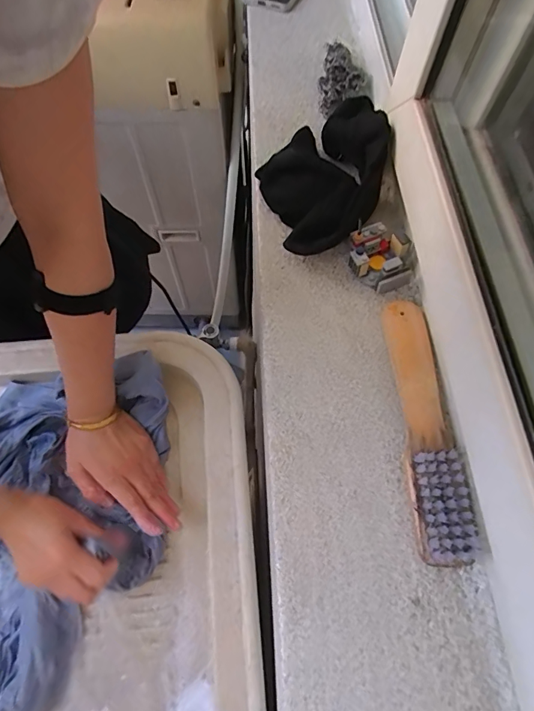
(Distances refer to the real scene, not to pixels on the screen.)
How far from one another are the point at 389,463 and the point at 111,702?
41.2 cm

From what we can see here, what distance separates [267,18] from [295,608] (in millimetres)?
677

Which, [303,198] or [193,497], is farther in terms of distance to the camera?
[193,497]

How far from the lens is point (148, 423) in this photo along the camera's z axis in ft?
1.65

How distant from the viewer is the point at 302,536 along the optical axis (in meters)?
0.31

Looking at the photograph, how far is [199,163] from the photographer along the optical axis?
76.1 centimetres

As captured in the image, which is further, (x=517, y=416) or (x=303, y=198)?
(x=303, y=198)

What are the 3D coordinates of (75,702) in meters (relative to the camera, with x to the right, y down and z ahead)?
(-0.206, 0.374, 0.463)

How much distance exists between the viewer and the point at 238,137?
0.76 metres

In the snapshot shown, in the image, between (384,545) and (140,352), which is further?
(140,352)

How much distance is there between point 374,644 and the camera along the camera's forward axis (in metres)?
0.28

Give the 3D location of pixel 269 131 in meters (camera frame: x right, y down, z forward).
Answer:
(0.002, -0.256, 0.491)

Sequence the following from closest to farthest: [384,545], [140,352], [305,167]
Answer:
[384,545] < [305,167] < [140,352]

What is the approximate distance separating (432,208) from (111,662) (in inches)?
22.07

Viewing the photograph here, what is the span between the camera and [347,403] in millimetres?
355

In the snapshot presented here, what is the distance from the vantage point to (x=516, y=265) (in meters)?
0.28

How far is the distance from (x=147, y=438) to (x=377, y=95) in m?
0.46

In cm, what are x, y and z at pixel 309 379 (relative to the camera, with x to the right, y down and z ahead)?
(3.6, 2.1, 36.4)

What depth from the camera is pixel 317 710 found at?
270 millimetres

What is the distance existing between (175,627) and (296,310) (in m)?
0.38

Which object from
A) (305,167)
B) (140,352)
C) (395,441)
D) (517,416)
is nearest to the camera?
(517,416)

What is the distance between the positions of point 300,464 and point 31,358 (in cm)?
36.4

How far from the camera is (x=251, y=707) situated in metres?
0.38
